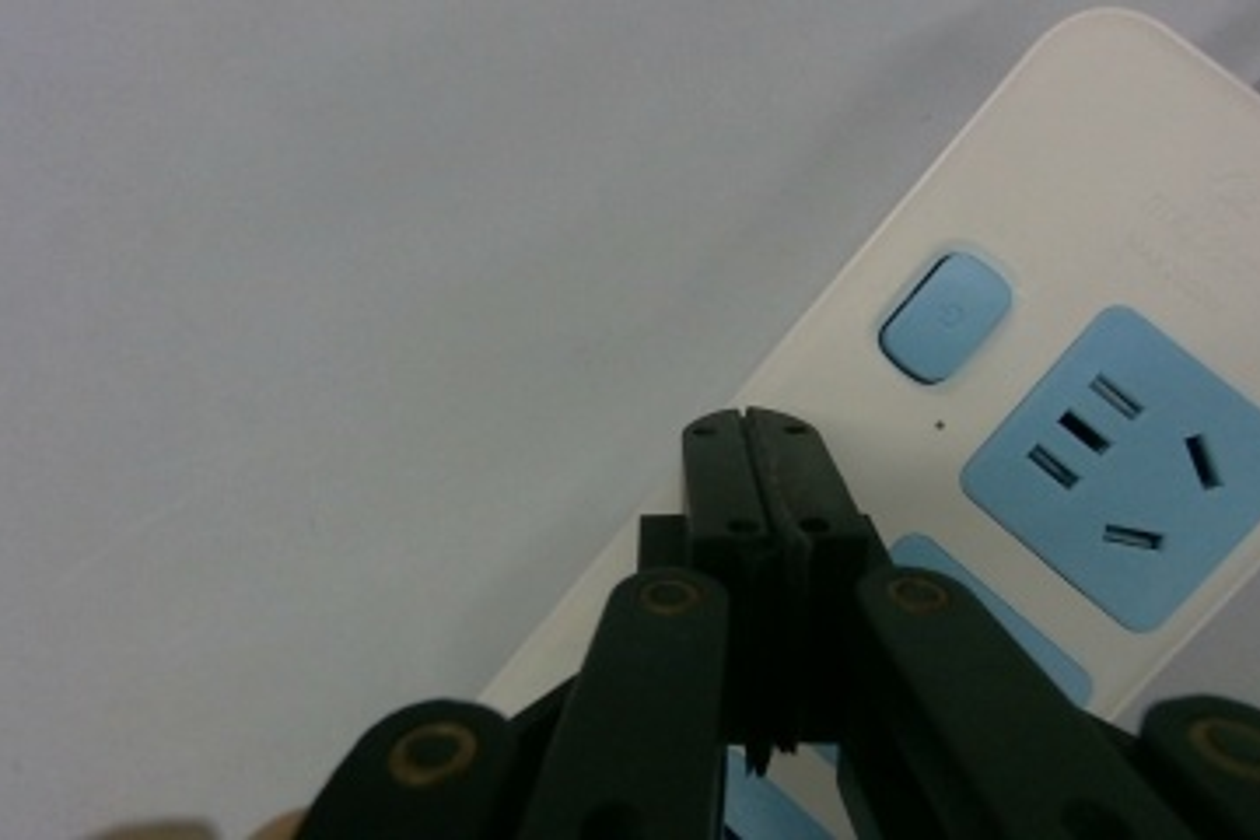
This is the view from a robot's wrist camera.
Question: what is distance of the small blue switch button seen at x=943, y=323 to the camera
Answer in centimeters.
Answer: about 10.6 centimeters

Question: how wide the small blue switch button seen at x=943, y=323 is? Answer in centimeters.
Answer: about 1.1 centimeters

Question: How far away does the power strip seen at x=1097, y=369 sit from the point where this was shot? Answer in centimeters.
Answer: about 10.4 centimeters

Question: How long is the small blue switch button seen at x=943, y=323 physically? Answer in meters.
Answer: about 0.018 meters

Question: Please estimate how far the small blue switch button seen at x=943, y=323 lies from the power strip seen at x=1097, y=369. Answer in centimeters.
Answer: about 2.2 centimeters

